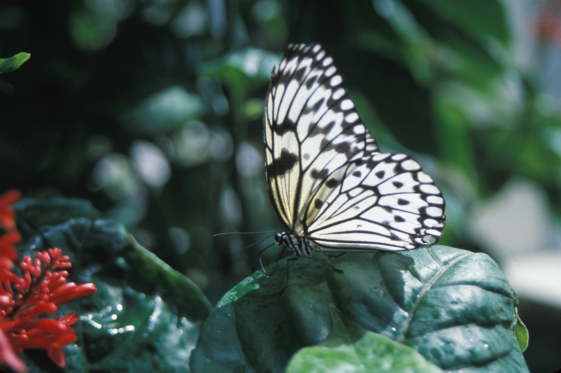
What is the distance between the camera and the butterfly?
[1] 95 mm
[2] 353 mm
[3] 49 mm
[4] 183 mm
4
